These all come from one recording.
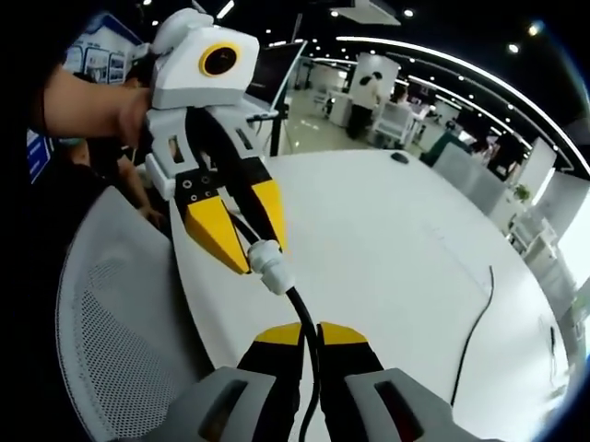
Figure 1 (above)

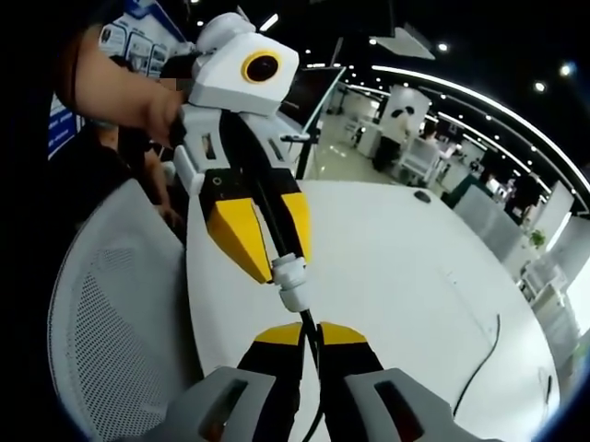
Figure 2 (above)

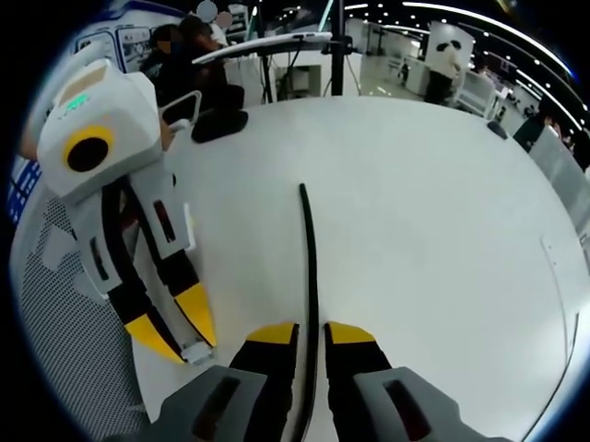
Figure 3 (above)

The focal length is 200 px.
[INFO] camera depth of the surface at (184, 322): 122 mm
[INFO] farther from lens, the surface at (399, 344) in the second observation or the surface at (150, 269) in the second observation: The surface at (399, 344) in the second observation
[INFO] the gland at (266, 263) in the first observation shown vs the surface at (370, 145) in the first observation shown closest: The gland at (266, 263) in the first observation shown
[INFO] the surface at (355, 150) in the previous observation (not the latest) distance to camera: 4040 mm
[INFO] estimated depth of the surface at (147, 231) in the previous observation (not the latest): 236 mm
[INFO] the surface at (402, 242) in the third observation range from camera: 156 mm
